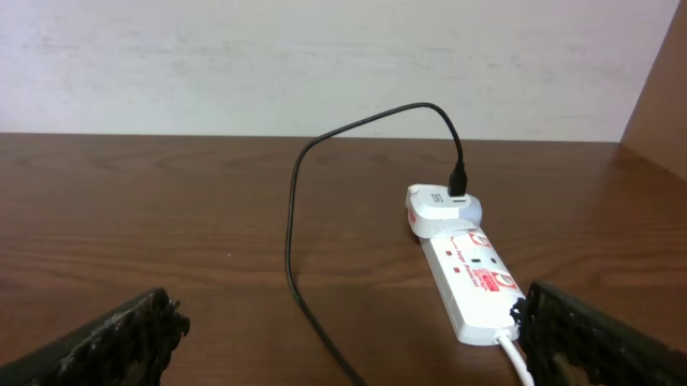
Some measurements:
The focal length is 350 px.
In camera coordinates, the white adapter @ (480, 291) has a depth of 286 millimeters.
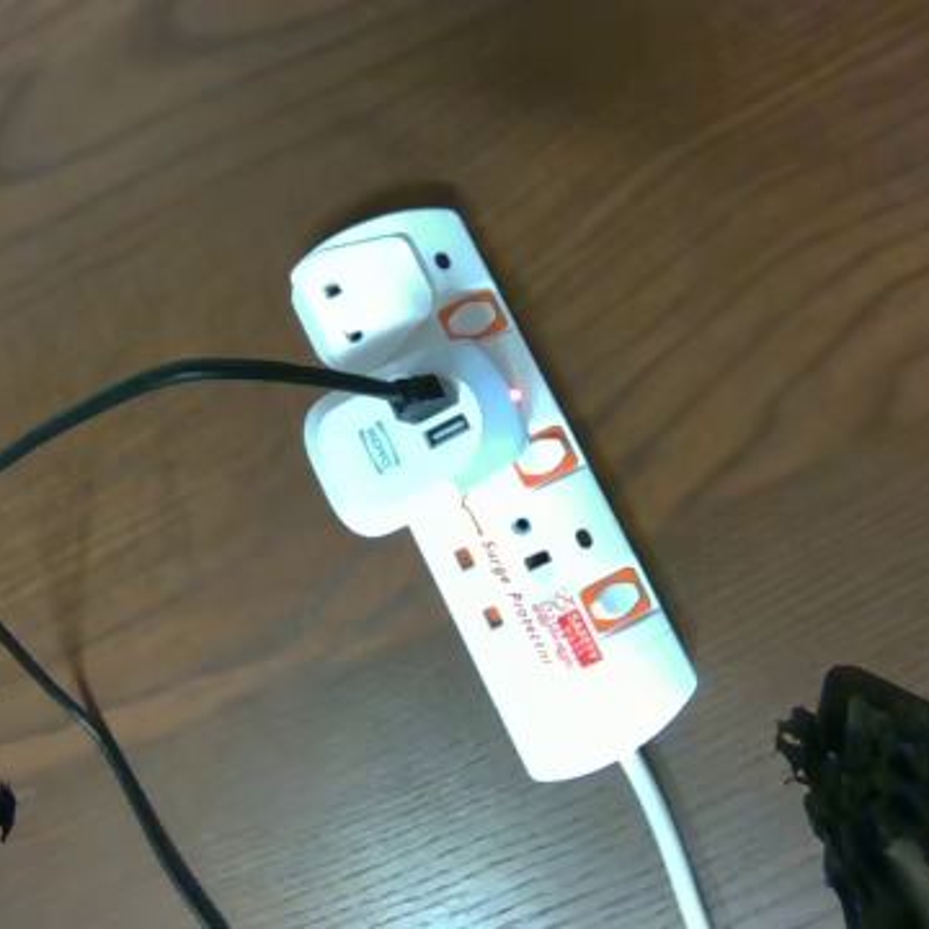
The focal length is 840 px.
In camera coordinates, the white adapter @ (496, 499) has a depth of 288 millimeters.
